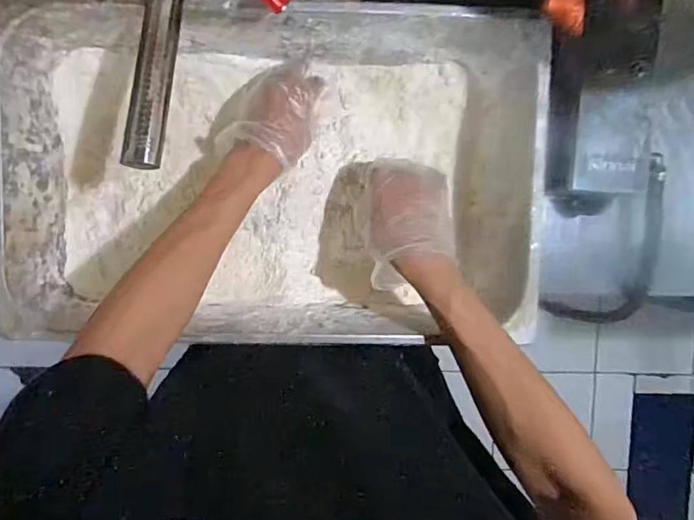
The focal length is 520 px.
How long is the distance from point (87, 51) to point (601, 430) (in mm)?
1691

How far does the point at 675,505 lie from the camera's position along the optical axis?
1.721 metres

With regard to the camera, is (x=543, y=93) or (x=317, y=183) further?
(x=317, y=183)

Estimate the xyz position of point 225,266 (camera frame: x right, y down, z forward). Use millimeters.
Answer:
(-149, 8, 619)

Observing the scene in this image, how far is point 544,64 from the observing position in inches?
19.91

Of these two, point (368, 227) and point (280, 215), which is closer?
point (368, 227)

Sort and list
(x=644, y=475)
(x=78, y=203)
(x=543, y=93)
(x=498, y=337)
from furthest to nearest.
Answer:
(x=644, y=475), (x=78, y=203), (x=543, y=93), (x=498, y=337)

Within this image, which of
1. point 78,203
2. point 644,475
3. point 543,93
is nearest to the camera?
point 543,93

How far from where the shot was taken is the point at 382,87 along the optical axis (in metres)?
0.617

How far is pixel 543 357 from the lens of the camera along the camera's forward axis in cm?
163.0

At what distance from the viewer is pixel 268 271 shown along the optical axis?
2.015 feet

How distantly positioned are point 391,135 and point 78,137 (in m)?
0.367

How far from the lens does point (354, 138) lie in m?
0.616

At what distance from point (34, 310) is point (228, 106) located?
0.307 m

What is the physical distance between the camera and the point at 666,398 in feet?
5.602

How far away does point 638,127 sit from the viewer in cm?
62.0

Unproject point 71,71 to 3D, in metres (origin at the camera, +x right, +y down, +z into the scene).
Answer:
(-0.299, -0.204, 0.531)

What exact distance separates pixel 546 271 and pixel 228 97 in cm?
46.8

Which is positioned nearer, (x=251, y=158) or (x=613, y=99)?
(x=251, y=158)

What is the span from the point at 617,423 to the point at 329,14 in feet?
5.289

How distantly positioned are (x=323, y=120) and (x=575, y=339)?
4.212 feet

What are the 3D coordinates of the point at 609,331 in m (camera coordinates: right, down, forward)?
(0.769, 0.210, 1.611)

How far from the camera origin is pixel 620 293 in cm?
71.9
